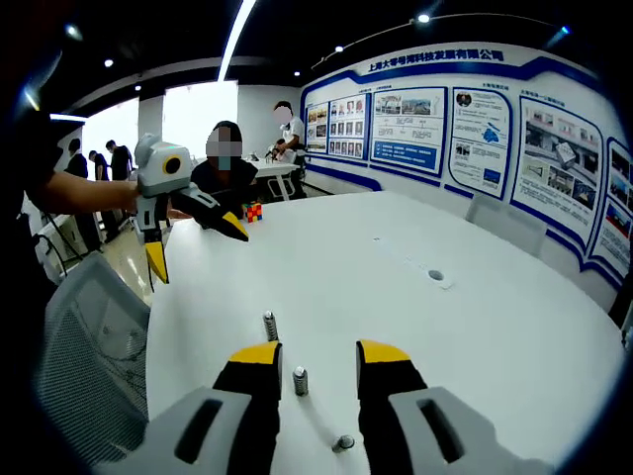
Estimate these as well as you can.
Q1. Camera-to-point at (x=360, y=74) range?
A1. 2.37 m

Q2. Can you see whether the point at (x=417, y=126) or the point at (x=433, y=101) is farther from the camera?
A2. the point at (x=417, y=126)

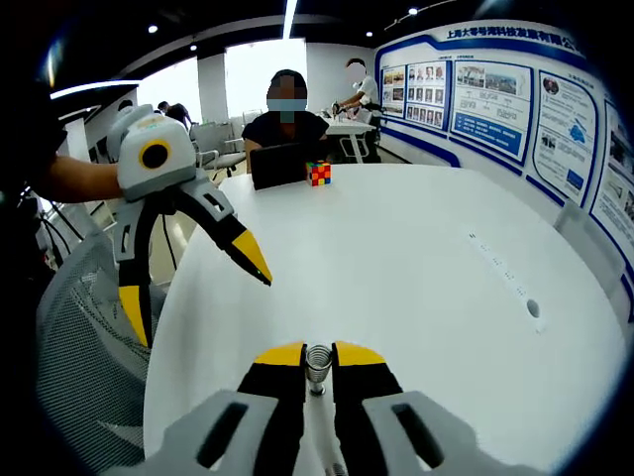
Q3. Camera-to-point at (x=317, y=76) range?
A3. 3.29 m

Q4. Can you see whether the point at (x=159, y=334) or the point at (x=374, y=122) is farther from the camera?
A4. the point at (x=374, y=122)

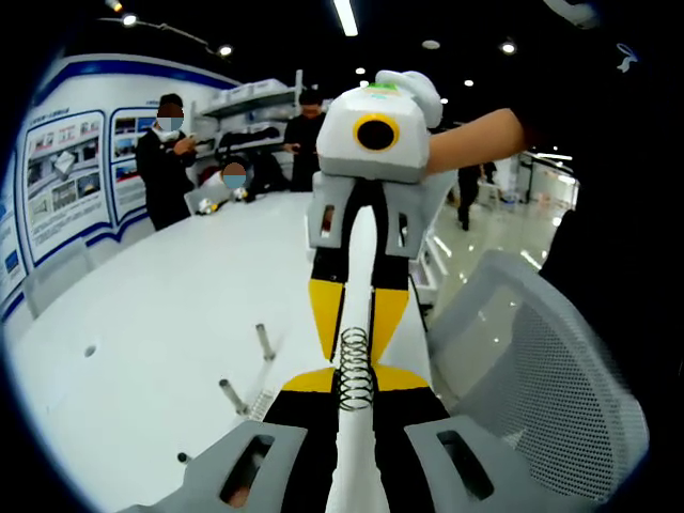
Q5. Camera-to-point at (x=286, y=379) range?
A5. 0.25 m

Q6. Can you see whether the point at (x=212, y=259) or the point at (x=216, y=168) is farther from the camera?
A6. the point at (x=216, y=168)

